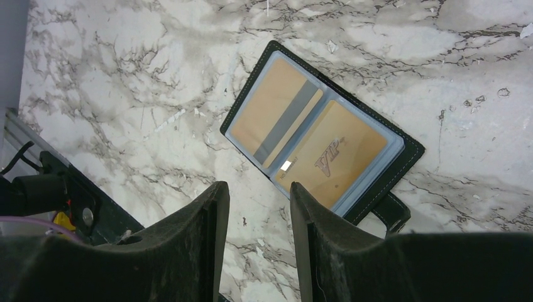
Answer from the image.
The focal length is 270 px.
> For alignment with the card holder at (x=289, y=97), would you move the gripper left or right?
right
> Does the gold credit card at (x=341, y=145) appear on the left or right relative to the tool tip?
right
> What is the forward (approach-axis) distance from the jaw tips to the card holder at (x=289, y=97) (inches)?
4.2 inches
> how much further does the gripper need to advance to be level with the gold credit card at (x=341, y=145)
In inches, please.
2.4 inches
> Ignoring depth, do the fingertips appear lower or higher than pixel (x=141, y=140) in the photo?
lower
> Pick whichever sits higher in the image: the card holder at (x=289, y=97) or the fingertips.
the card holder at (x=289, y=97)
